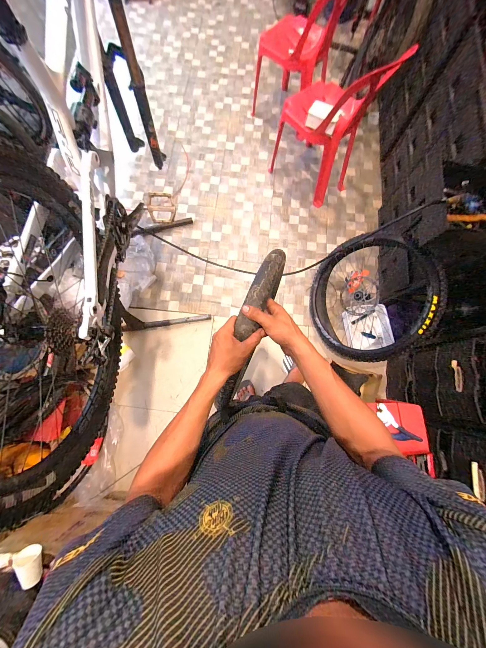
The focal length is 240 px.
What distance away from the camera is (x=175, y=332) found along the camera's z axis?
4.854 feet

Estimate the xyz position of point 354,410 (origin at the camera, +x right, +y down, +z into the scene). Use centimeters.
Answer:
(19.2, 14.9, 41.3)

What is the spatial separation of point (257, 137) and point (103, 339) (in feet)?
6.569

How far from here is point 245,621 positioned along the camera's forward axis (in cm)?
14.4

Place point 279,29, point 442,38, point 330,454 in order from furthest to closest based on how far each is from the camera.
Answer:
point 279,29
point 442,38
point 330,454

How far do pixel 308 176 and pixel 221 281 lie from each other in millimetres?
1024

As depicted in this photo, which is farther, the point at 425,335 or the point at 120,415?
the point at 120,415

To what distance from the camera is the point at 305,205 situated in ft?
5.562

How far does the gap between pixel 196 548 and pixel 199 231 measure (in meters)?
1.696

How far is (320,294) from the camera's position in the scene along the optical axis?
1.480 m

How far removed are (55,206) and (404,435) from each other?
128.8 cm

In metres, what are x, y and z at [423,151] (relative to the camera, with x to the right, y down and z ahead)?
(0.983, -0.942, 1.306)

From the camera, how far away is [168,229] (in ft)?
5.501

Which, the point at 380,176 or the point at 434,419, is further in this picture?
the point at 380,176

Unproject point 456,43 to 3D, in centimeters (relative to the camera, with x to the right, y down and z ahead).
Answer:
(104.9, -138.2, 118.0)

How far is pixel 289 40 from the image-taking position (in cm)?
147.8

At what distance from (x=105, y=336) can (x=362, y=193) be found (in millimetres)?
1889

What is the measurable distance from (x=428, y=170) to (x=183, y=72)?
211.2 centimetres

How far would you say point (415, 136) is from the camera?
1404 mm

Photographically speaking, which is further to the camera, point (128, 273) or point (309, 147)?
point (309, 147)

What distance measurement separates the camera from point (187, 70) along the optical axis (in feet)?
6.573

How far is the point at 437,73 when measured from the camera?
1282 millimetres

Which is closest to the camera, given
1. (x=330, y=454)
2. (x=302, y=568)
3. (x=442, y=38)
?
(x=302, y=568)
